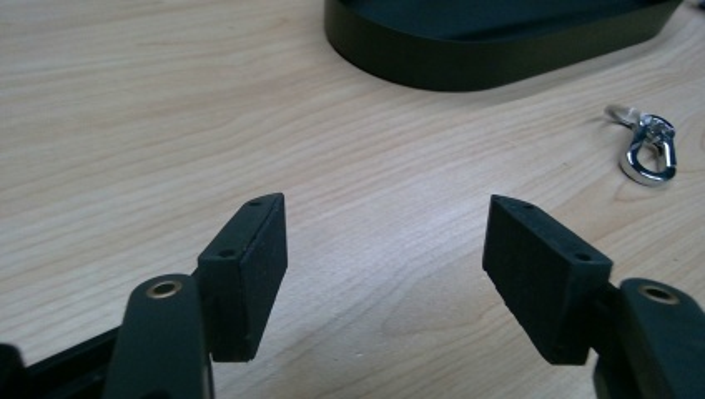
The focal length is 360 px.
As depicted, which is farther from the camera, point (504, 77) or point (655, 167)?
point (504, 77)

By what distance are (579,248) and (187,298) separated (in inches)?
2.95

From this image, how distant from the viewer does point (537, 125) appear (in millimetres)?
198

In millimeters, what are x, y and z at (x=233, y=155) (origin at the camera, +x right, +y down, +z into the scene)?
(-57, -21, 171)

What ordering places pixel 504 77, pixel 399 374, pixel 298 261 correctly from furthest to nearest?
1. pixel 504 77
2. pixel 298 261
3. pixel 399 374

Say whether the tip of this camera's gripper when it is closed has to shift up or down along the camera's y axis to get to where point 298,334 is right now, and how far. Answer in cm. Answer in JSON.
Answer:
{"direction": "down", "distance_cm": 3.8}

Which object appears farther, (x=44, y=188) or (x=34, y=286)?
(x=44, y=188)

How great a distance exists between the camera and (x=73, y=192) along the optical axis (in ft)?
0.50

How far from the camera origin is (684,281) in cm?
14.2

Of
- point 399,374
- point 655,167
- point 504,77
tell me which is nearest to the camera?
point 399,374

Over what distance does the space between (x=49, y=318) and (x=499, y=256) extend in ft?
0.47

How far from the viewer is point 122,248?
0.14 metres

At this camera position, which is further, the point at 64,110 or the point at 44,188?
the point at 64,110

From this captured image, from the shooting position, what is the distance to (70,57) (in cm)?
21.2

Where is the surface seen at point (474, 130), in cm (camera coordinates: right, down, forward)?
(6.5, -3.7, 19.2)

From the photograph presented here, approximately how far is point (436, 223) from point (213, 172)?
0.335 feet

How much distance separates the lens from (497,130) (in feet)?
0.63

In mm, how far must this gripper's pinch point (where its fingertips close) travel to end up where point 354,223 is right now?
39

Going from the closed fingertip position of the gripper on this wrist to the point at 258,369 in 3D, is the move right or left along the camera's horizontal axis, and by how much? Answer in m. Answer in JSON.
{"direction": "left", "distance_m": 0.040}

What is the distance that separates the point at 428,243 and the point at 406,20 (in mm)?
185

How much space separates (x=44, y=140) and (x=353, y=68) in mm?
164

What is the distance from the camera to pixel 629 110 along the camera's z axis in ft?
0.65

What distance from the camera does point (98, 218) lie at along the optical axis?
0.14 metres

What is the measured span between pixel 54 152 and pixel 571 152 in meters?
0.25

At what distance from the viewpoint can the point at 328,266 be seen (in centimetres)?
13.8

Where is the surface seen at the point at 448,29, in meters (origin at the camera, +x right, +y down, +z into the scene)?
(0.068, -0.121, 0.255)

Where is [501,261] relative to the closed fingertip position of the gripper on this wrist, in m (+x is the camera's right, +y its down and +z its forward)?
(0.029, 0.008, -0.021)
